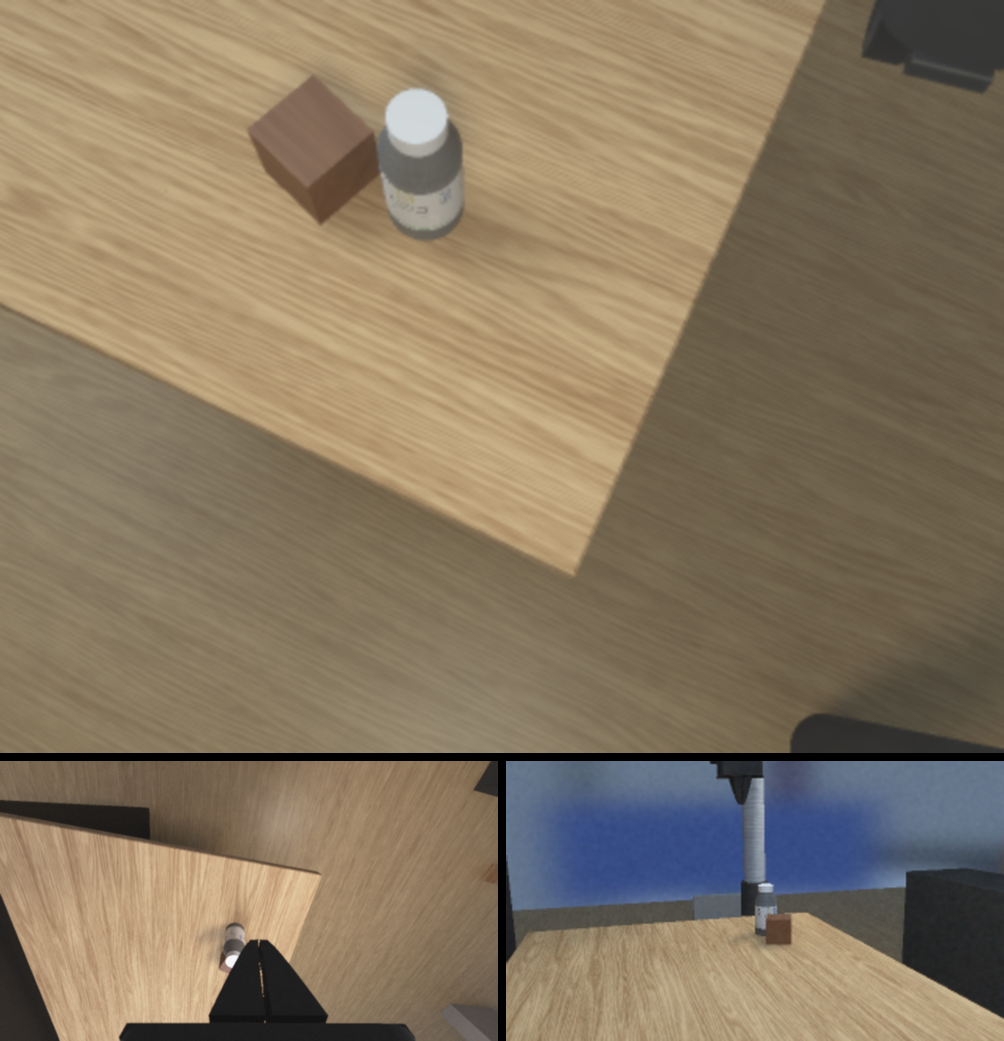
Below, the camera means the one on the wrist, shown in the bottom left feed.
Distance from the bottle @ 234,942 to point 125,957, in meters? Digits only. 0.295
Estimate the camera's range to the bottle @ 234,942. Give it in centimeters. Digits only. 36.5
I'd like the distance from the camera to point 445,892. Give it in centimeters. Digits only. 130.1
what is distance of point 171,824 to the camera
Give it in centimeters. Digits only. 103.4
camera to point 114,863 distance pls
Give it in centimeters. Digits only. 35.9
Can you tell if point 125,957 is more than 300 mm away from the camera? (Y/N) Y
